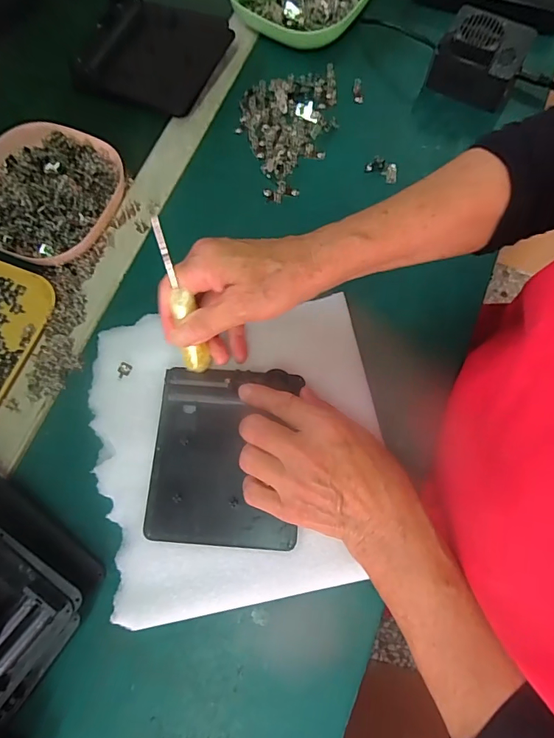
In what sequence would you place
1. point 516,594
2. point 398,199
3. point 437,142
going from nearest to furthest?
point 516,594
point 398,199
point 437,142

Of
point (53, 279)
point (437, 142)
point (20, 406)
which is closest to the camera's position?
point (20, 406)

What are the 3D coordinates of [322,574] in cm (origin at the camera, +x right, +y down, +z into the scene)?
(3.2, 14.8, 29.0)

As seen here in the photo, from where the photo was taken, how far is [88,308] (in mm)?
384

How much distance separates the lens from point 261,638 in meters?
0.285

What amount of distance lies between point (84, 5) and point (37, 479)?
563mm

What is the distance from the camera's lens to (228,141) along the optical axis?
1.469ft

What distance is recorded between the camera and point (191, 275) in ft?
0.966

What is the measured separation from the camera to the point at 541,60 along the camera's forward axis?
48.7 cm

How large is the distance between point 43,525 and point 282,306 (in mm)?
237

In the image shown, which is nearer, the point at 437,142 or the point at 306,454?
the point at 306,454

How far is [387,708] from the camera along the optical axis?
0.518 metres

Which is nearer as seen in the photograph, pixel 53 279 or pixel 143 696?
pixel 143 696

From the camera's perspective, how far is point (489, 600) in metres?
0.231

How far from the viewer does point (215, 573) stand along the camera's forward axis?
29.3cm

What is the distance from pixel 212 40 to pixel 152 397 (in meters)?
0.373

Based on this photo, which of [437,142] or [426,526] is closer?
[426,526]

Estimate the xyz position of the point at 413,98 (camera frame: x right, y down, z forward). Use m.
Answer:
(0.134, -0.260, 0.459)

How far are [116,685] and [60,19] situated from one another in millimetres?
685

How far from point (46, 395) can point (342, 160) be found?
0.345 metres

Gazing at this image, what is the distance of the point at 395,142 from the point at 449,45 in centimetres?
9.3

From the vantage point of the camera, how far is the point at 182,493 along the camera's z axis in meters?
0.308

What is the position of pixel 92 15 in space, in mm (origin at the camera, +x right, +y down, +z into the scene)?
(-224, -418, 571)
